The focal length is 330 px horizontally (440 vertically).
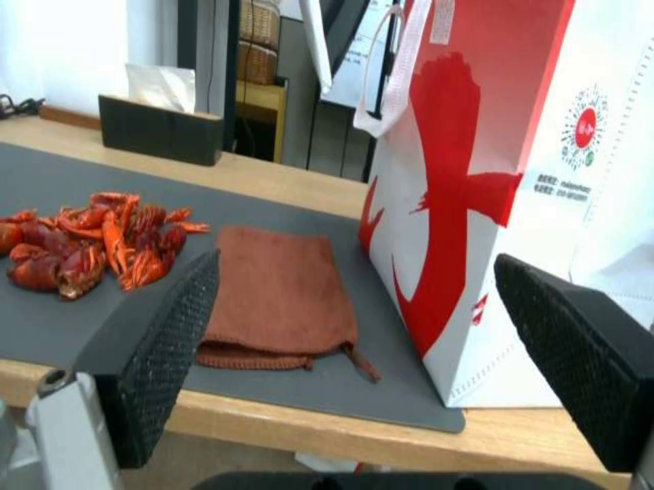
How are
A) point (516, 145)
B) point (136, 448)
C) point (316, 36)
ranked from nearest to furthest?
1. point (136, 448)
2. point (516, 145)
3. point (316, 36)

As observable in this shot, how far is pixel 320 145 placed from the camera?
3.010 metres

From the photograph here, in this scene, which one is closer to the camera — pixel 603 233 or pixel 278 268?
pixel 603 233

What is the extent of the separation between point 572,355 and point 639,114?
25.8cm

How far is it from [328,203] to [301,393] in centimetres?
43.5

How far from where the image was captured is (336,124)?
2857mm

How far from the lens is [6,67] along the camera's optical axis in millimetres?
834

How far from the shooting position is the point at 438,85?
32.0 cm

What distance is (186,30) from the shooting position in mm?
909

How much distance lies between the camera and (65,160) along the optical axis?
22.46 inches

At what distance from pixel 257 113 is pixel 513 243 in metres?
2.493

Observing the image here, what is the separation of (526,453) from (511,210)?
0.507 feet

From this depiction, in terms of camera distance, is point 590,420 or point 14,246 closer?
point 590,420

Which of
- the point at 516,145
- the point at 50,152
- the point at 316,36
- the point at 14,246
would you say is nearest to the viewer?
the point at 516,145

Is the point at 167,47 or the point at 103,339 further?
the point at 167,47

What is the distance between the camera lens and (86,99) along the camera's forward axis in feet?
2.774

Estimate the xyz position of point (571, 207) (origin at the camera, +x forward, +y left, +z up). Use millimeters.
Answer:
(264, -195, 23)

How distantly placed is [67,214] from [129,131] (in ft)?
1.128

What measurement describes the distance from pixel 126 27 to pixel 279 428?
0.866 m

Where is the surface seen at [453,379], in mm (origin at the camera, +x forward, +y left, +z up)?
(283, -107, -86)

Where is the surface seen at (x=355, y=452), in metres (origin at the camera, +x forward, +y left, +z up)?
(0.259, -0.022, -0.122)

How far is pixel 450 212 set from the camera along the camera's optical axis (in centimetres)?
29.4

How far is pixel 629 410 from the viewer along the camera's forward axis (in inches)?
2.78
